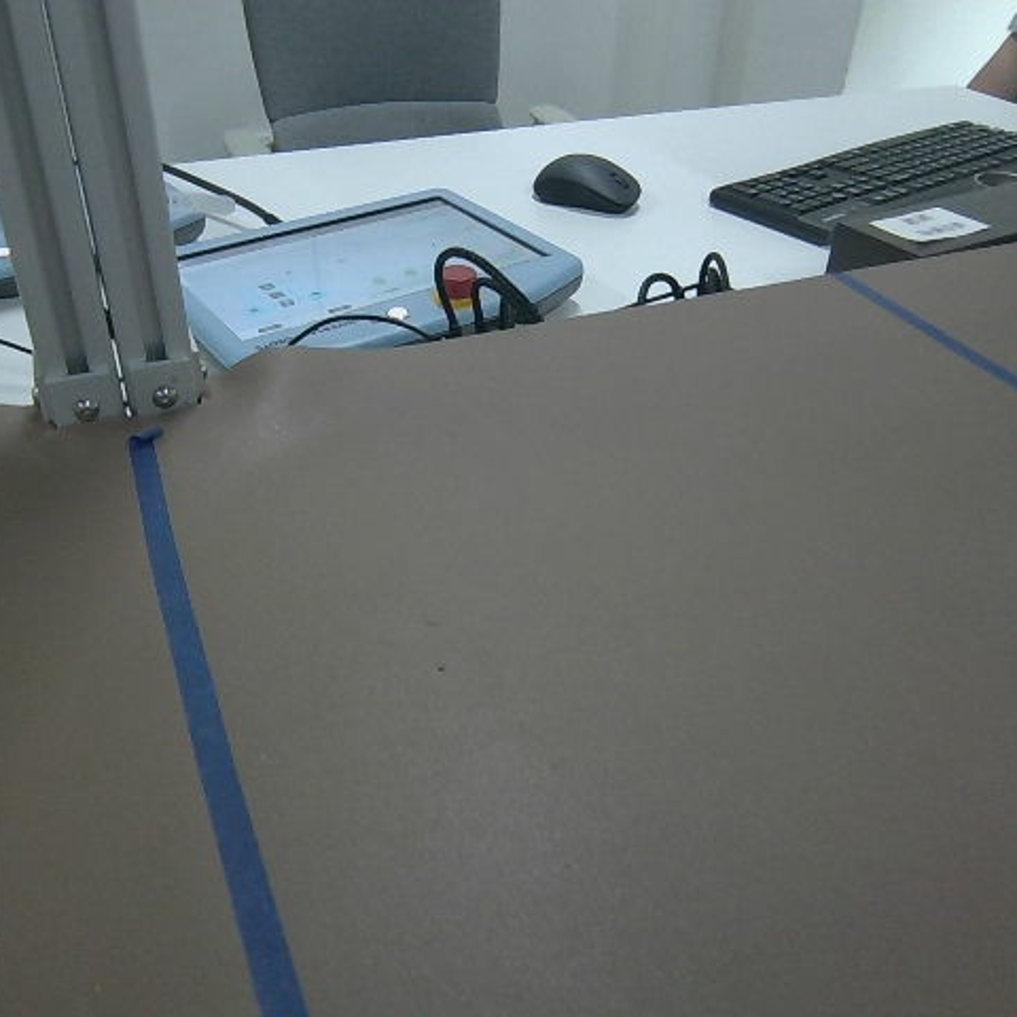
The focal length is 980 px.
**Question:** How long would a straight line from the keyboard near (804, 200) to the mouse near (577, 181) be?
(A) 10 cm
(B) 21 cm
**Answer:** (B)

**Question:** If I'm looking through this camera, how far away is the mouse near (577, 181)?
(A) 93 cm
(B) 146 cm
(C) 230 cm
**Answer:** (A)

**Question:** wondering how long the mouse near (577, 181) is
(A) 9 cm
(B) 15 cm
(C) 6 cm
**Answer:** (A)

